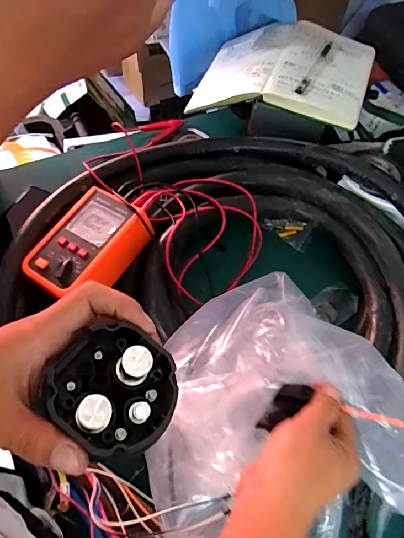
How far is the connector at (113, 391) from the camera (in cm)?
23.7
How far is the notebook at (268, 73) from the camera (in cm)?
68.4
